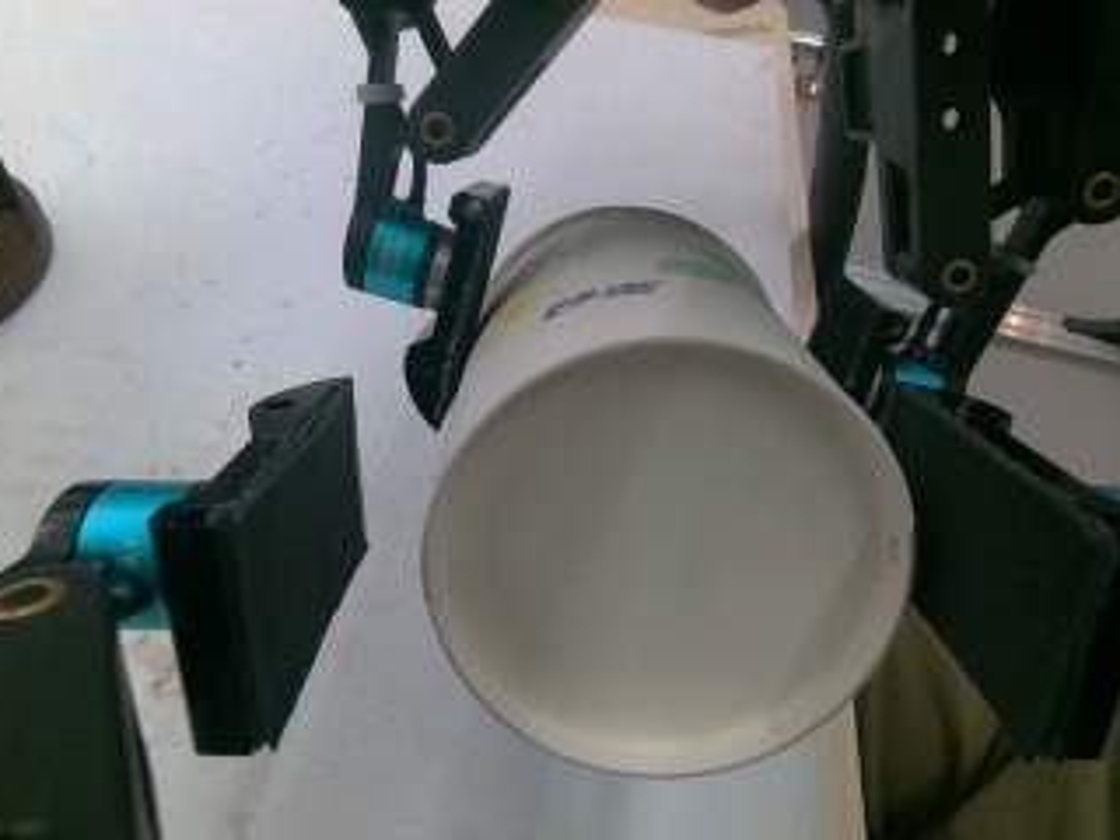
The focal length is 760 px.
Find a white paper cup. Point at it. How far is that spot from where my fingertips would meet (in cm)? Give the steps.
Where the fingertips would meet: pixel (614, 469), depth ≈ 11.4 cm
White paper cup: pixel (666, 551), depth ≈ 7.7 cm
Ahead = object depth − fingertip depth = 7.7 − 11.4 = -3.7 cm
Right of the fingertips ≈ 0.2 cm
Down from the fingertips ≈ 0.6 cm
Total distance = √(ahead² + right² + down²) = √((-3.7)² + 0.2² + 0.6²) = 3.8 cm
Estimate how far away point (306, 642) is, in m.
0.088
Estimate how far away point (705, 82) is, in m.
0.413
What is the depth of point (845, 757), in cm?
20.3
